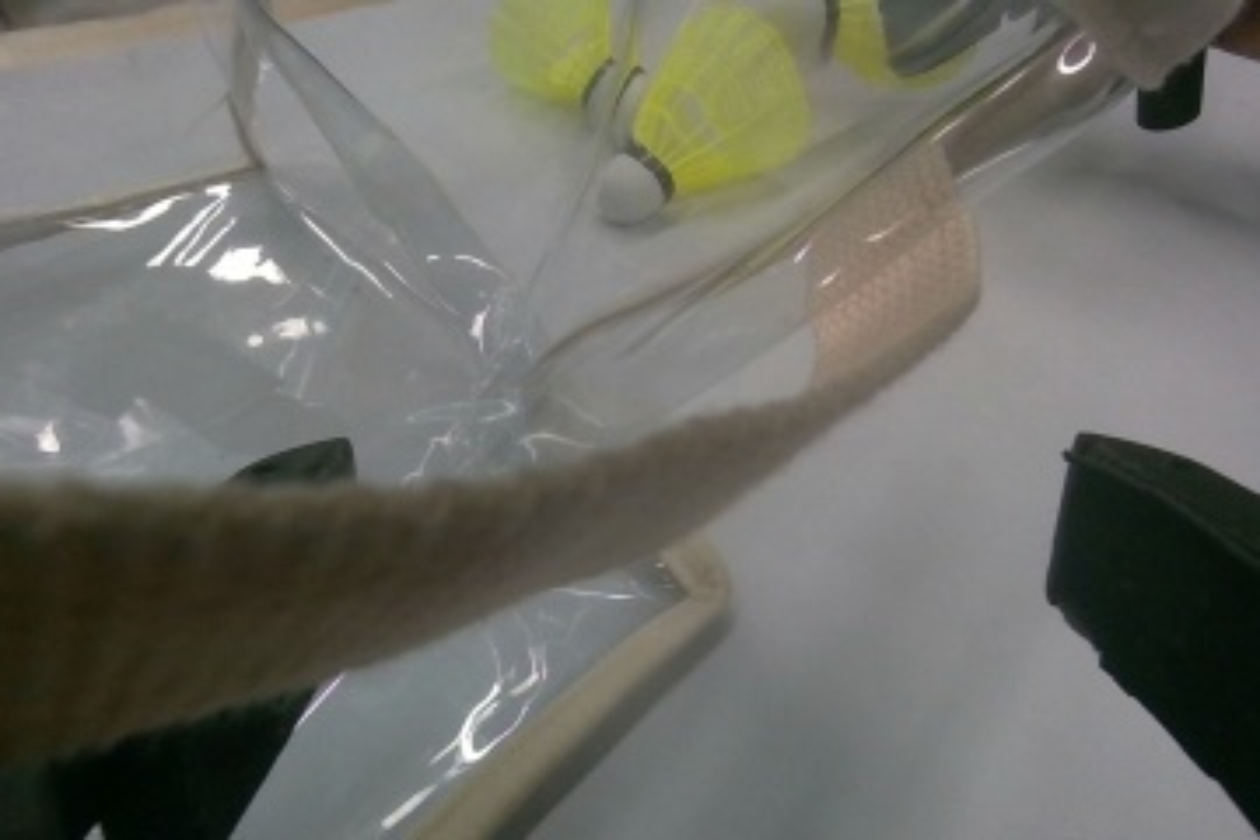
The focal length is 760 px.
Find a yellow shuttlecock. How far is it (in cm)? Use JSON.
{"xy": [719, 131], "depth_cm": 27.6}
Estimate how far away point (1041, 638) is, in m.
0.18
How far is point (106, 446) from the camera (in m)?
0.19
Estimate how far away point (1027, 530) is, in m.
0.20
